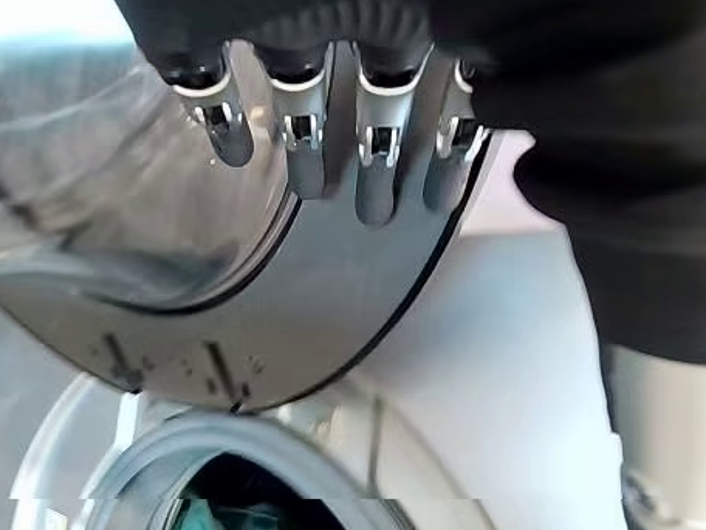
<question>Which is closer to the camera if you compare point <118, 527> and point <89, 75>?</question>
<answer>Of the two, point <118, 527> and point <89, 75>, the one nearest the camera is point <89, 75>.</answer>
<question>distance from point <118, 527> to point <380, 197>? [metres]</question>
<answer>A string stretched from point <118, 527> to point <380, 197> would measure 0.385 m.</answer>
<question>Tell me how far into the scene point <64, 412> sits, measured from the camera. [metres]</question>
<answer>The distance between the lens and point <64, 412> is 0.405 m.</answer>
